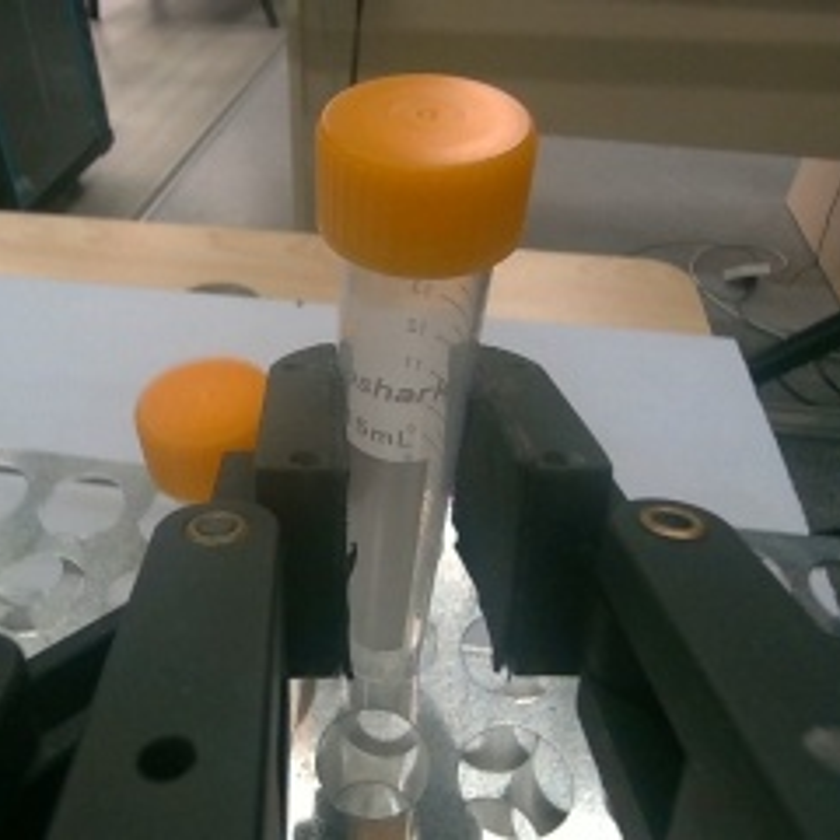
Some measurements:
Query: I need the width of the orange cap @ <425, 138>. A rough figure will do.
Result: 2 centimeters
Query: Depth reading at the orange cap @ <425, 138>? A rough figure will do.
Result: 7 centimeters
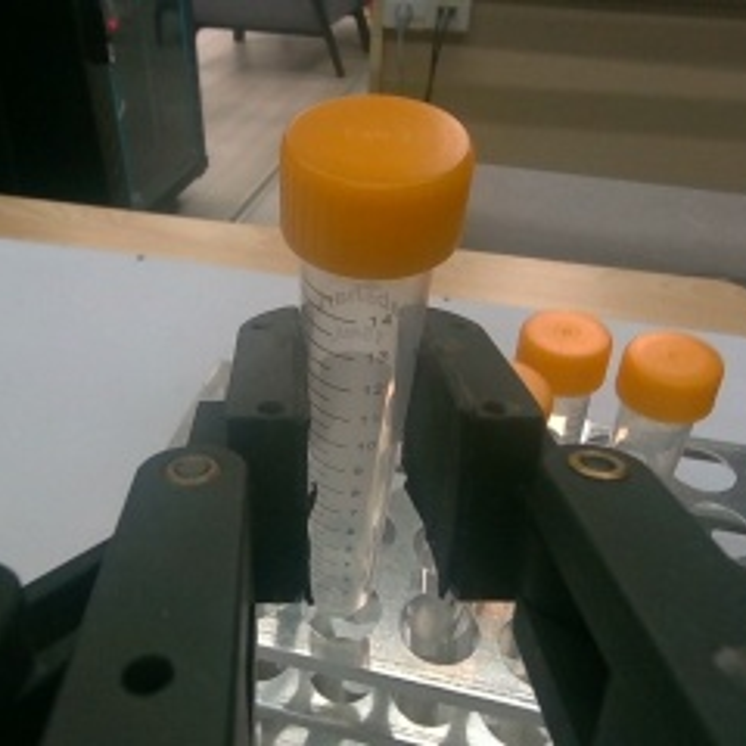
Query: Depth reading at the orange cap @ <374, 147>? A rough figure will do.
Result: 6 centimeters
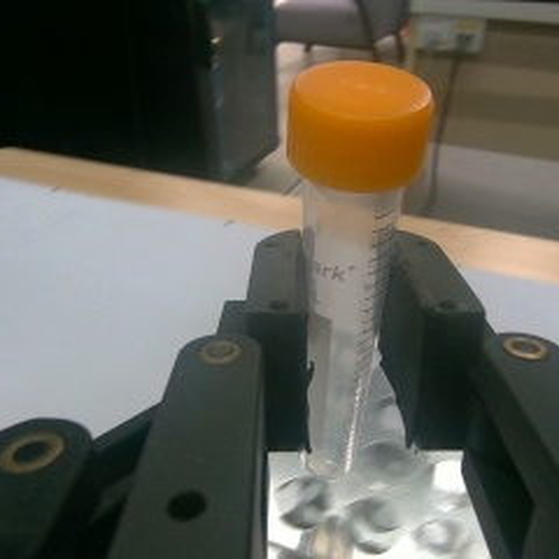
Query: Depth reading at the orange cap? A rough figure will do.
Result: 7 centimeters
